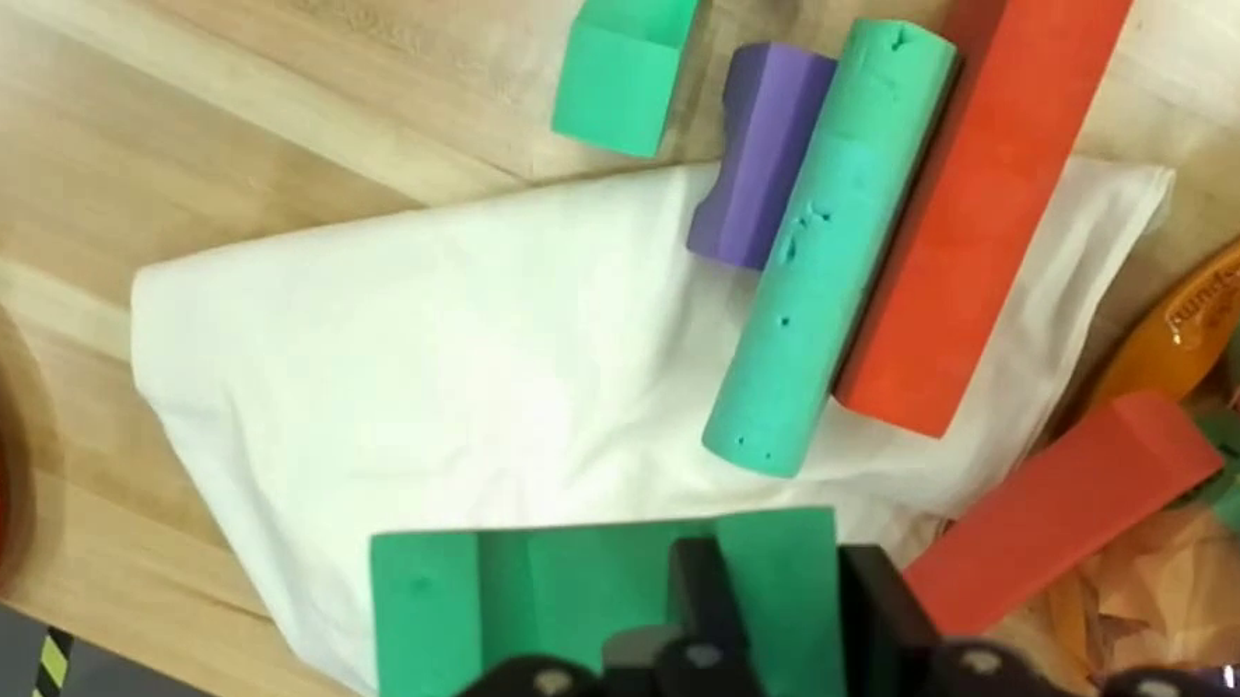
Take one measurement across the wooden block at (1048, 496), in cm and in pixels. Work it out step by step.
Physical size ≈ 3.9 cm
Endpoints: (1025, 462), (1088, 555)
Size in pixels = √((1088 − 1025)² + (555 − 462)²) = 112 px
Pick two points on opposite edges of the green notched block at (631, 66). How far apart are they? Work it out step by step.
Physical size ≈ 3.6 cm
Endpoints: (566, 49), (676, 79)
Size in pixels = √((676 − 566)² + (79 − 49)²) = 114 px
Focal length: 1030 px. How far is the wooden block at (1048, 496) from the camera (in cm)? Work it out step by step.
Distance from the camera = focal length × physical size / size in pixels = 1030 × 3.9 / 112 = 35.9 cm
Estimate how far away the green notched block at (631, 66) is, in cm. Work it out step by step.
Distance from the camera = focal length × physical size / size in pixels = 1030 × 3.6 / 114 = 32.5 cm
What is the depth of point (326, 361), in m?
0.43
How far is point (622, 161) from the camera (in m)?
0.41
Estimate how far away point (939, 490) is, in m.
0.42
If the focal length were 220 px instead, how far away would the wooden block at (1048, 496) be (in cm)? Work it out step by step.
Distance from the camera = focal length × physical size / size in pixels = 220 × 3.9 / 112 = 7.7 cm
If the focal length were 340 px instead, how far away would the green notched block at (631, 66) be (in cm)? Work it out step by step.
Distance from the camera = focal length × physical size / size in pixels = 340 × 3.6 / 114 = 10.7 cm
